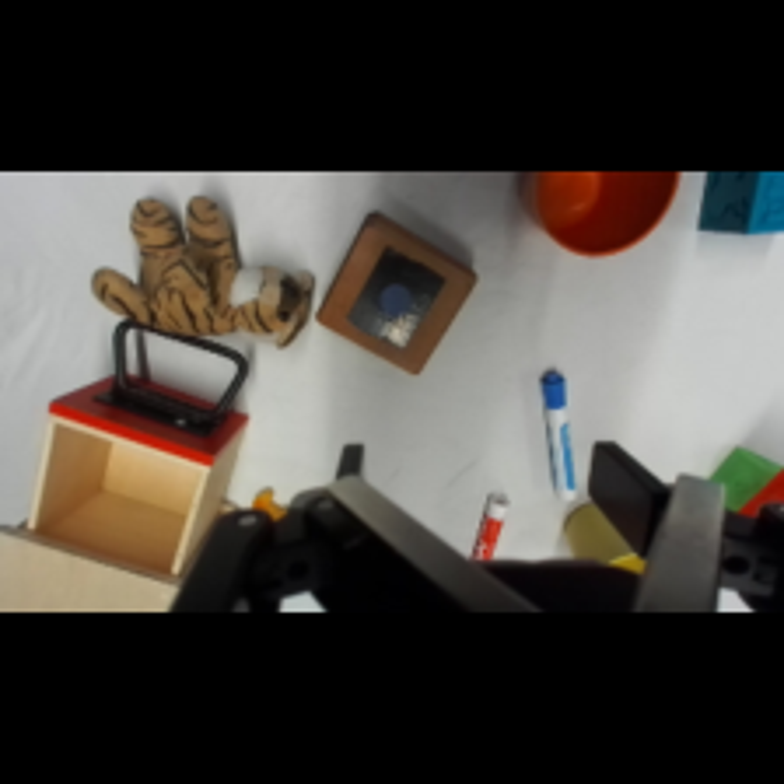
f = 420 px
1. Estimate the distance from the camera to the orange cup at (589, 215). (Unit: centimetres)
30.4 cm.
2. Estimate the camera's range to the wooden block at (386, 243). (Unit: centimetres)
29.2 cm.
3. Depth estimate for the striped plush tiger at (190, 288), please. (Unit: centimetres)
28.3 cm.
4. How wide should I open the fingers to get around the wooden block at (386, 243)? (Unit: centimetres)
8.6 cm.
